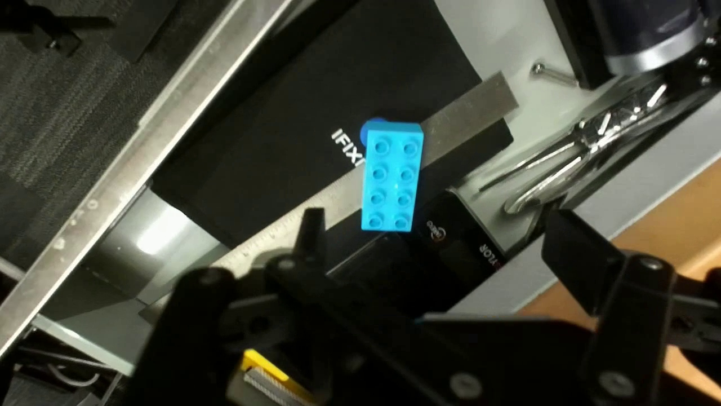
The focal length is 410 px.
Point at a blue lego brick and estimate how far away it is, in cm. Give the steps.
Pixel: (394, 150)
Endpoints: (390, 230), (394, 122)
Size in pixels = sqrt((394 - 390)^2 + (230 - 122)^2) = 108 px
True size: about 6.3 cm
Distance from the camera = focal length * true size / size in pixels = 410 * 6.3 / 108 = 23.9 cm
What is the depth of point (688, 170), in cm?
19.7
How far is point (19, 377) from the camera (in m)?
1.273
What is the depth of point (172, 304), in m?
0.097
